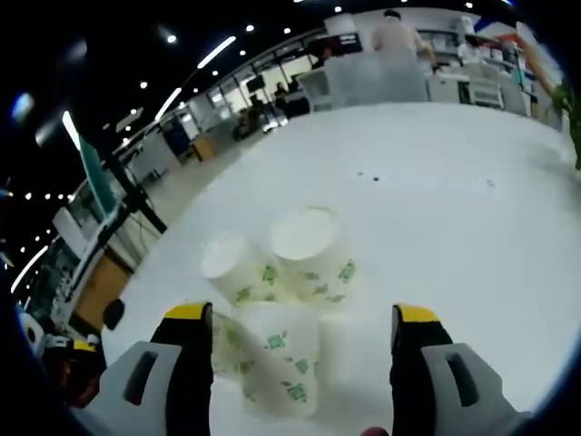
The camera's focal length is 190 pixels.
* **pixel <146, 285> depth:** 11.9 in.
* **pixel <271, 58> depth:** 148.8 in.
* **pixel <341, 342> depth:** 5.5 in.
* **pixel <379, 377> depth:** 4.1 in.
* **pixel <193, 281> depth:** 10.3 in.
* **pixel <267, 372> depth:** 3.5 in.
* **pixel <322, 91> range from camera:** 62.3 in.
* **distance pixel <193, 281> to pixel <146, 285>:** 6.9 in.
